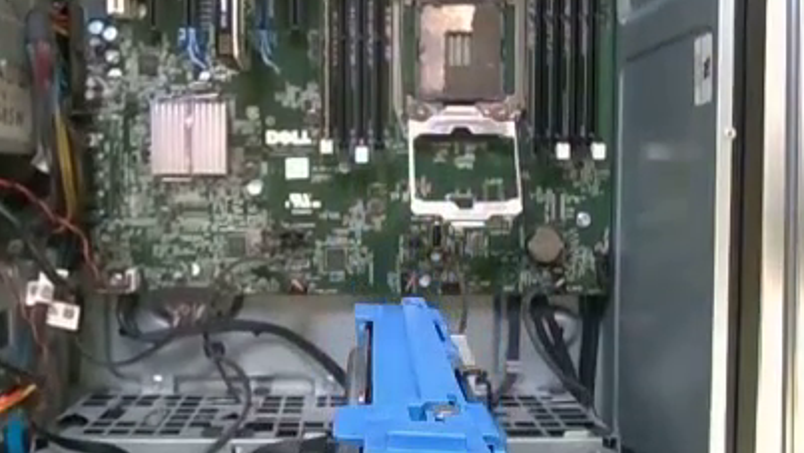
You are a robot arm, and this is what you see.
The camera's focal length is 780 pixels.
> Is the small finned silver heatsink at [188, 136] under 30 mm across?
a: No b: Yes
a
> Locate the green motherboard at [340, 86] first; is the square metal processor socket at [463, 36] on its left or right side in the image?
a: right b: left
a
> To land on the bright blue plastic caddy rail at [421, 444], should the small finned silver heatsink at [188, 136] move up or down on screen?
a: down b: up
a
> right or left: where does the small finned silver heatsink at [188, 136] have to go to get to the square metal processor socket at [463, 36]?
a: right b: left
a
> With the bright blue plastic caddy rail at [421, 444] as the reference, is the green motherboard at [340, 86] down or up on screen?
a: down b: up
b
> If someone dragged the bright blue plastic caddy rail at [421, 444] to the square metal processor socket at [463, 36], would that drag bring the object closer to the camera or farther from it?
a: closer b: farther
b
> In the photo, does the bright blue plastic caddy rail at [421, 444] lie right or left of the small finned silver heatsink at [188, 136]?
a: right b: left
a
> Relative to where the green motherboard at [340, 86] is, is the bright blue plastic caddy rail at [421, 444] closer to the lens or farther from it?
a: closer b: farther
a
